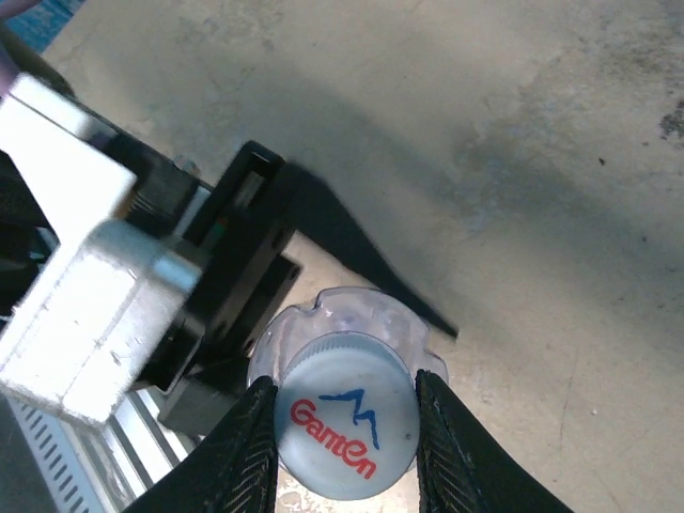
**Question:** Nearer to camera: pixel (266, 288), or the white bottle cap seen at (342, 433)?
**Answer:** The white bottle cap seen at (342, 433) is nearer.

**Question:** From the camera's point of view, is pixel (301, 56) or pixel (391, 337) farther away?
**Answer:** It's pixel (301, 56).

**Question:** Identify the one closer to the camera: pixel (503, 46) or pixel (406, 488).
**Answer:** That would be pixel (406, 488).

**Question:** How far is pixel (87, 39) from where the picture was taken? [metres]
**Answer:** Looks like 0.489 m.

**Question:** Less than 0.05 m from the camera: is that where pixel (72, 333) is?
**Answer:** No.

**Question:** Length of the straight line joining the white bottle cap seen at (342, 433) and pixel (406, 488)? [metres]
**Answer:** That's roughly 0.227 m.

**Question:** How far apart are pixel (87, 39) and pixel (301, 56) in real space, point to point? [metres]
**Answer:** I get 0.295 m.

